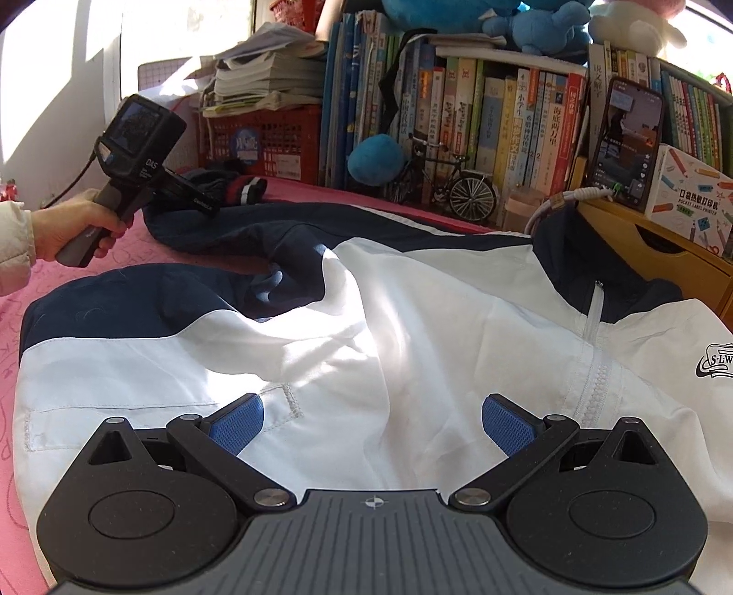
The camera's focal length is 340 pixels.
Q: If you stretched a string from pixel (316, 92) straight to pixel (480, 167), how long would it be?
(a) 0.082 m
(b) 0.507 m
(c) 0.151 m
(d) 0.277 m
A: (d)
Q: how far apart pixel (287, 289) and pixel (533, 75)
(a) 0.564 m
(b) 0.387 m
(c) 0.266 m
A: (b)
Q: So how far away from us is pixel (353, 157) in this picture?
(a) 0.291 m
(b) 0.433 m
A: (b)
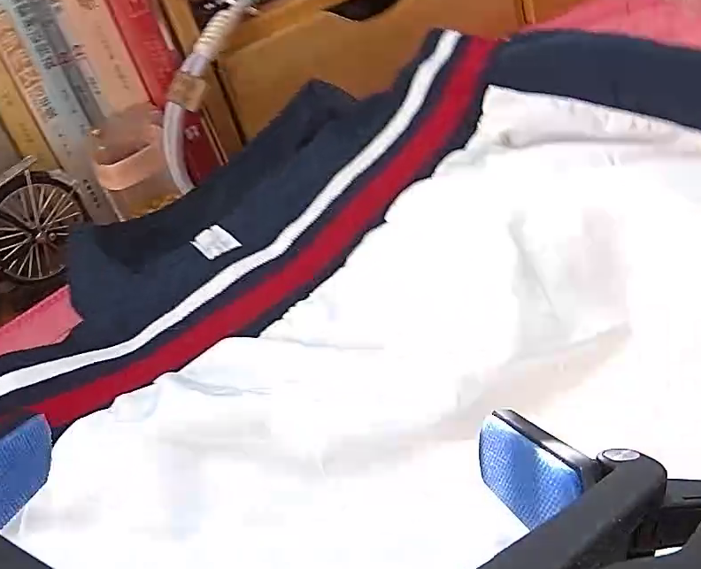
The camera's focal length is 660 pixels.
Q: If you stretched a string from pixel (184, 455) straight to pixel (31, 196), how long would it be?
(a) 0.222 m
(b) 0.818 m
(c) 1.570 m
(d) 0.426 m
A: (a)
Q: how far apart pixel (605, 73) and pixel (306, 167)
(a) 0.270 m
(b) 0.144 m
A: (b)
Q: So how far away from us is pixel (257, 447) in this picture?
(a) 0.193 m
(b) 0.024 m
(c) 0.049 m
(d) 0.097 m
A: (a)
